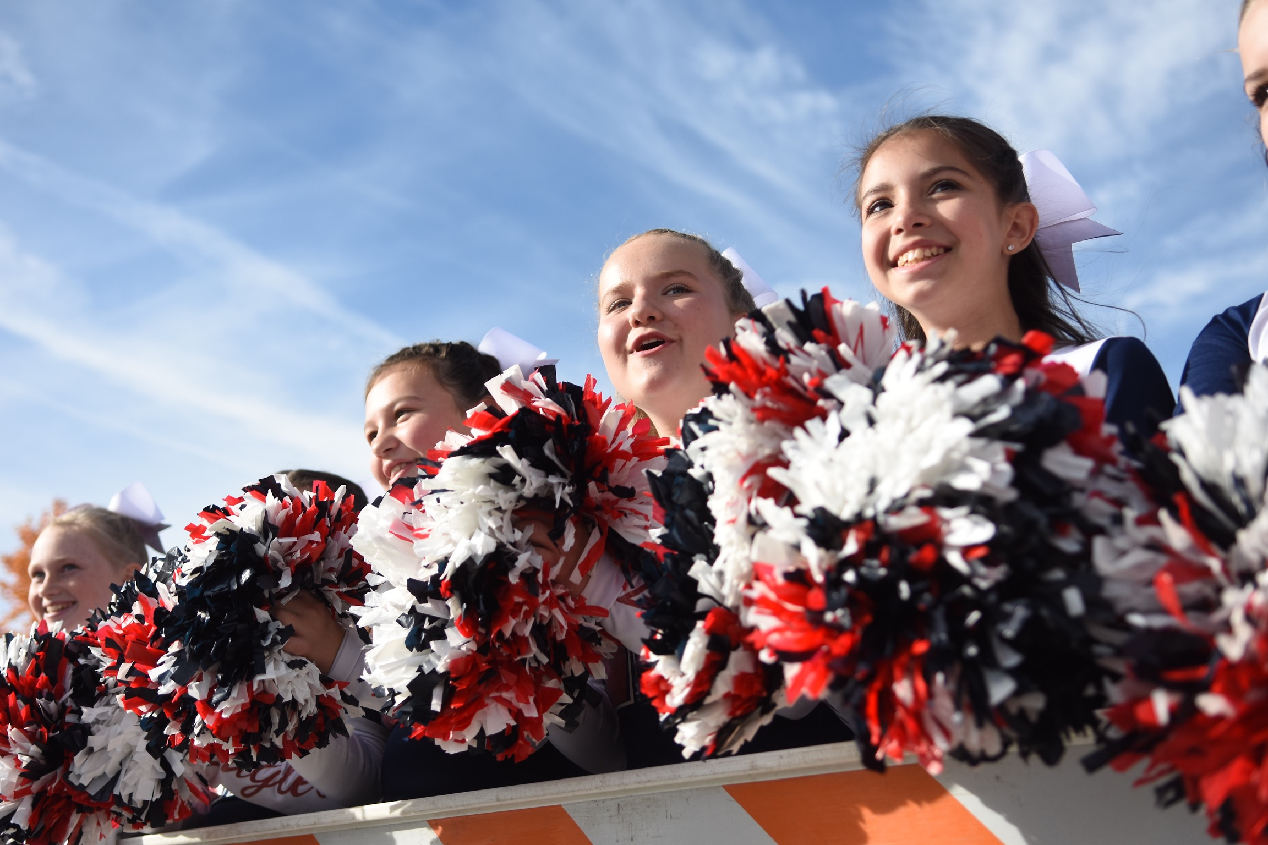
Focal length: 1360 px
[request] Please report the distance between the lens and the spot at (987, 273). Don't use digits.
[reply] one hundred twenty-eight centimetres
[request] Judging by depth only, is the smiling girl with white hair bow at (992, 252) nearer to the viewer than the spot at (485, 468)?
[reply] no
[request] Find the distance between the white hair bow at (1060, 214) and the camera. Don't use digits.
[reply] one hundred forty-one centimetres
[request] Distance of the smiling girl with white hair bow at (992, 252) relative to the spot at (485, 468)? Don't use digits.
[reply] fifty-five centimetres
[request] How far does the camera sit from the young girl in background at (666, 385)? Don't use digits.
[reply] one hundred thirty-eight centimetres
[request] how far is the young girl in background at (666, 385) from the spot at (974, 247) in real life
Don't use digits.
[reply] thirty-three centimetres
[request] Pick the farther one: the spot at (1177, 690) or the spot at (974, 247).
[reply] the spot at (974, 247)
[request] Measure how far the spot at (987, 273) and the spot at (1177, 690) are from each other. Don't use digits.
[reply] fifty-nine centimetres
